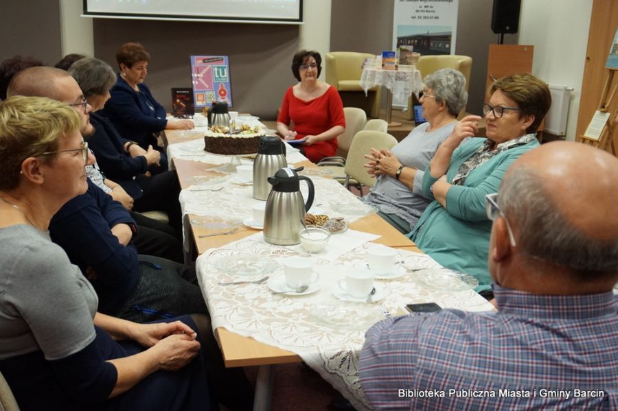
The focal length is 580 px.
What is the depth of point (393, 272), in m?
1.710
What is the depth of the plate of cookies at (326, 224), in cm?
212.5
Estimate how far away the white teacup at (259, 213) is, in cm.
215.4
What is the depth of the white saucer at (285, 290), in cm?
159.3
